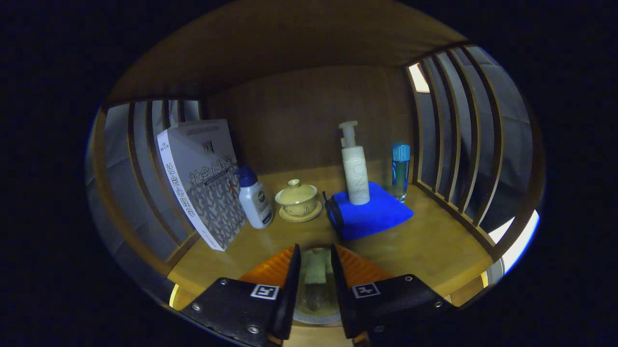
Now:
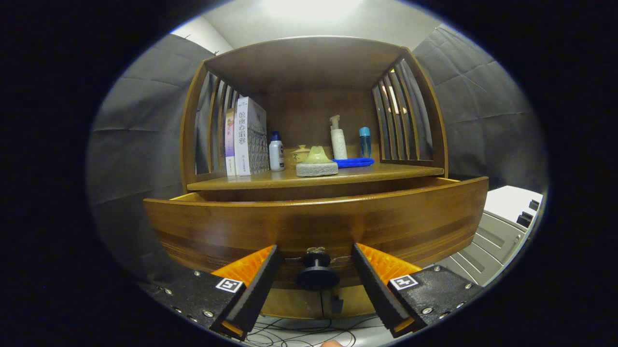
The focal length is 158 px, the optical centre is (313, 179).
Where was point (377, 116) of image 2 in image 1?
[415, 111]
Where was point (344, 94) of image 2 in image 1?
[362, 74]
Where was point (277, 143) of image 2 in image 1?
[250, 192]
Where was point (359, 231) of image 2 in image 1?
out of view
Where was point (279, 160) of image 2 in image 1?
[261, 215]
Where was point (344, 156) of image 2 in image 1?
[365, 195]
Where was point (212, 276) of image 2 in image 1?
on the gripper
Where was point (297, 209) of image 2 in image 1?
out of view
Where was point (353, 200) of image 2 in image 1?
out of view
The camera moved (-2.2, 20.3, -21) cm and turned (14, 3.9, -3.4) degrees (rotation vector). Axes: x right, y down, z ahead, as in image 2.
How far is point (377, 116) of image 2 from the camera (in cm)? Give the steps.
In image 1: (415, 111)
Lens distortion: too large to triangulate
Estimated depth ≈ 54.3 cm
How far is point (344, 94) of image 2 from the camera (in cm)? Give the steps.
In image 1: (362, 74)
Lens distortion: too large to triangulate
Estimated depth ≈ 54.9 cm
